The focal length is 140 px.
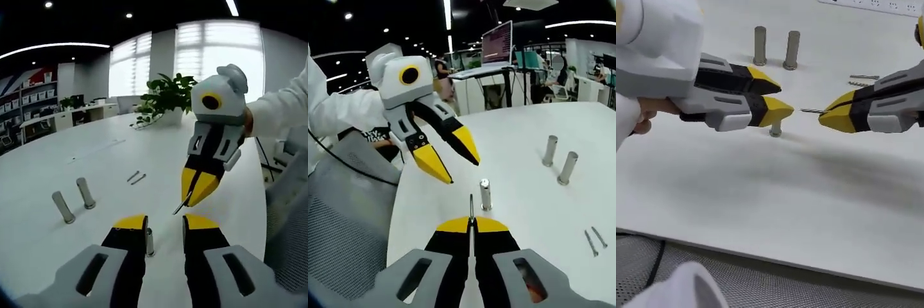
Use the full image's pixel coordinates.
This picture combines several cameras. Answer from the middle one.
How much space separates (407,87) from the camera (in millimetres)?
150

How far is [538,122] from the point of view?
15.51 inches

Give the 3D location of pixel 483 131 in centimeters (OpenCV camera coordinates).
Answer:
(6.3, -6.7, 40.4)

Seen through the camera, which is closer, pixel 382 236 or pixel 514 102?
pixel 382 236

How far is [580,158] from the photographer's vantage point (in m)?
0.233

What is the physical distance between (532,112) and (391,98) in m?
0.493

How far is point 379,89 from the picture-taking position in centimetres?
14.0

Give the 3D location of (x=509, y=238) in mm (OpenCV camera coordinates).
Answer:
(29, 52, 68)

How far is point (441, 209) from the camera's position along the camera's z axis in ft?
0.717

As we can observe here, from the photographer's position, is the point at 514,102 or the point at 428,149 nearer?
the point at 428,149

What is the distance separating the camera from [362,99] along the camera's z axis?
0.649 feet

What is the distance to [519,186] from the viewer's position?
0.224 metres

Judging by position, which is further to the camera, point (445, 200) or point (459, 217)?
point (445, 200)

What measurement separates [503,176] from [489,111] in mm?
362

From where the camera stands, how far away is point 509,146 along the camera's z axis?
323 mm

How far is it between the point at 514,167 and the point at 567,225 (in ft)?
0.525

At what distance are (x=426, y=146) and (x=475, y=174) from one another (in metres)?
0.152
